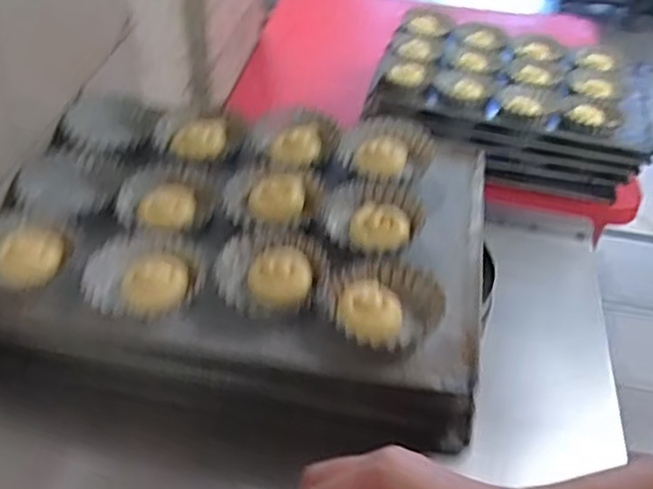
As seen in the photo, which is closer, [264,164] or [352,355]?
[352,355]

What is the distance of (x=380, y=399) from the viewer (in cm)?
59.9

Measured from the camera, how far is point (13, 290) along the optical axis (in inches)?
23.10

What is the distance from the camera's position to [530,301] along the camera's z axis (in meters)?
0.810

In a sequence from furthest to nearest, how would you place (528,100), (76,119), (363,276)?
(528,100) → (76,119) → (363,276)

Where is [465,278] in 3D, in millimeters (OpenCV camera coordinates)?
(126, 31, 634)

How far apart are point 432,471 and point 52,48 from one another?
0.648m

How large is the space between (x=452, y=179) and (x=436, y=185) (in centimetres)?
2.7

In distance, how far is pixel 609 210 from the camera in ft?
3.963

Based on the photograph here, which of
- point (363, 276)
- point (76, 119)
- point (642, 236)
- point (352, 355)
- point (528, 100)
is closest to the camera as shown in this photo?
point (352, 355)

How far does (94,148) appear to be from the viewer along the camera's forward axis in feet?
2.387

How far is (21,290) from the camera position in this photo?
59.5 centimetres

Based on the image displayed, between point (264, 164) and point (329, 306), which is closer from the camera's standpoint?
point (329, 306)

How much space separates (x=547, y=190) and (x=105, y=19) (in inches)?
30.11

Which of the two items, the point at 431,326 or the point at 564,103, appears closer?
the point at 431,326

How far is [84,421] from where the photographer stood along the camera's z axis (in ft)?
2.237

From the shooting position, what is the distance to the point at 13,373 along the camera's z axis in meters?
0.663

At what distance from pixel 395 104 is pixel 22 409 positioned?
30.10 inches

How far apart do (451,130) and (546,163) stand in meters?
0.166

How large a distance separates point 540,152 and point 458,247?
56.1 centimetres

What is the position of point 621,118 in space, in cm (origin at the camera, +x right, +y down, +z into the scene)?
(49.5, -21.2, 117.9)

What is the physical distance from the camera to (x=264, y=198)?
2.285 feet

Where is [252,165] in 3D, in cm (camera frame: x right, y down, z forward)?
(-7.8, -8.3, 72.8)
